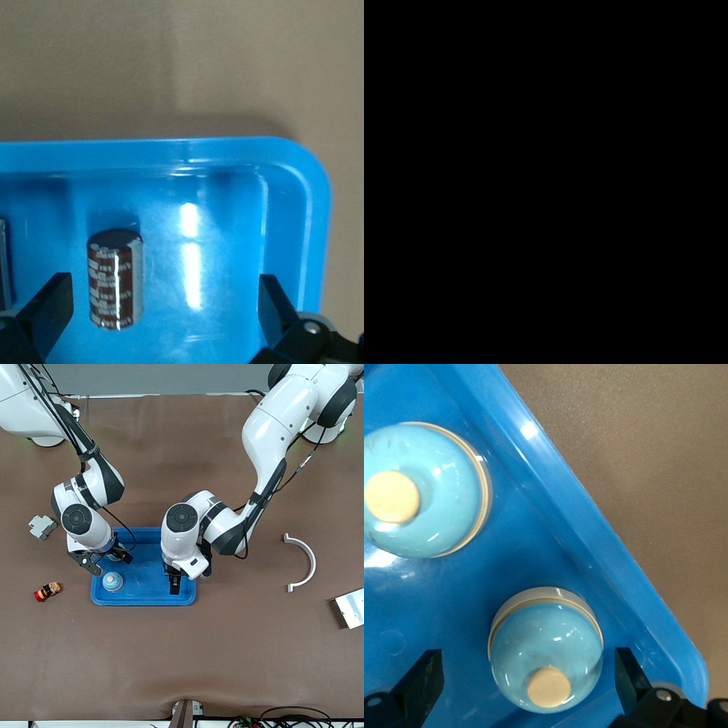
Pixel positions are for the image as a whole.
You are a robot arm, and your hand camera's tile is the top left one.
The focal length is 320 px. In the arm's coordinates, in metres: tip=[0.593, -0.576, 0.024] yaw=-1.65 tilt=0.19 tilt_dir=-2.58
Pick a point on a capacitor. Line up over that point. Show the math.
Capacitor: at (116, 278)
Spot straight below the gripper: (163, 262)
Offset right in the picture ≈ -0.026 m
Offset up in the picture ≈ 0.008 m, ignoring height (the point only appears below the landing spot because of the viewpoint)
Picture right, in the arm's axes = (cos(yaw), sin(yaw)) = (cos(-1.65), sin(-1.65)) = (-0.079, -0.997)
Picture up, in the arm's axes = (-sin(yaw), cos(yaw)) = (0.997, -0.079)
Move = offset right · picture right + offset up · picture up = -0.026 · (-0.079, -0.997) + 0.008 · (0.997, -0.079) = (0.010, 0.025) m
Goal = tip + move = (0.593, -0.576) + (0.010, 0.025) = (0.603, -0.551) m
Distance to move = √(0.010² + 0.025²) = 0.027 m
Lined up before the move (within 0.02 m)? 0.027 ≥ 0.02, so no
